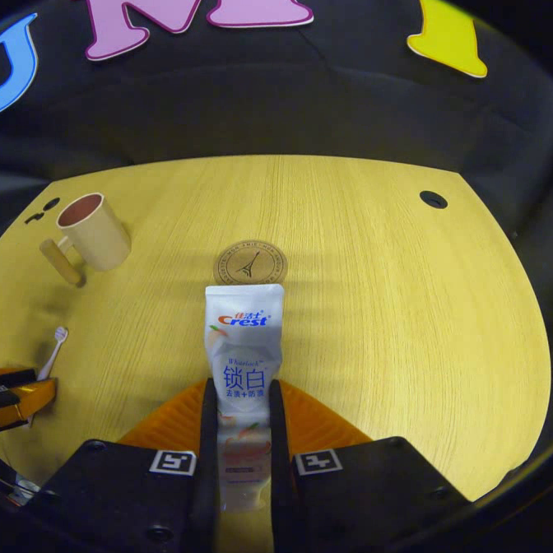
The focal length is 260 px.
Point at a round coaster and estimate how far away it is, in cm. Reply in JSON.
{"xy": [252, 261], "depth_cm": 34.1}
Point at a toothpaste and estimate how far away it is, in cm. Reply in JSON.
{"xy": [244, 306], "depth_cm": 13.5}
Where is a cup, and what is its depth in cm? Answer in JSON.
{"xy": [87, 222], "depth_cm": 29.0}
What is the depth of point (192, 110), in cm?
40.2
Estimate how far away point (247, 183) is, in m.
0.464
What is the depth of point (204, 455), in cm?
6.8
